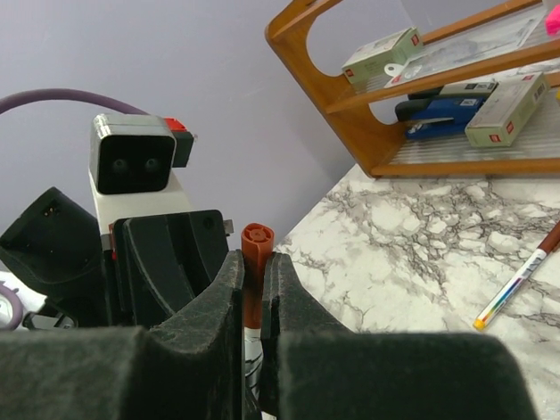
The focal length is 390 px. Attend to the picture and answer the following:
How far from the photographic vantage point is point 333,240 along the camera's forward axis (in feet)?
2.08

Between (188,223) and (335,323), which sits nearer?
(335,323)

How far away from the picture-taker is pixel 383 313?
17.81 inches

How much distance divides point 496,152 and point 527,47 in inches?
7.53

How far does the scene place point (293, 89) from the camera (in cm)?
74.1

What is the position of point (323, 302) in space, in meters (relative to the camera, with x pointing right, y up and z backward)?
(0.060, -0.129, -0.537)

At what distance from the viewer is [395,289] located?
1.537 feet

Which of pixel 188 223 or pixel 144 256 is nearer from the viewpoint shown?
pixel 144 256

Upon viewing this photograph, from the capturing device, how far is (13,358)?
0.106 ft

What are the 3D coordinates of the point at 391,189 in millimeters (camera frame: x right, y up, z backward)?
(180, 33, -627)

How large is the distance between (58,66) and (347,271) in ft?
1.76

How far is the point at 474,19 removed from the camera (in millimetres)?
489

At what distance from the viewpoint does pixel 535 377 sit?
0.30 metres

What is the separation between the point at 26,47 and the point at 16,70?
3.8 cm

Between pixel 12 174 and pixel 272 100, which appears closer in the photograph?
pixel 12 174

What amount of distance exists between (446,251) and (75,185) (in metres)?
0.57

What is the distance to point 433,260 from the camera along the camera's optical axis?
0.46 m
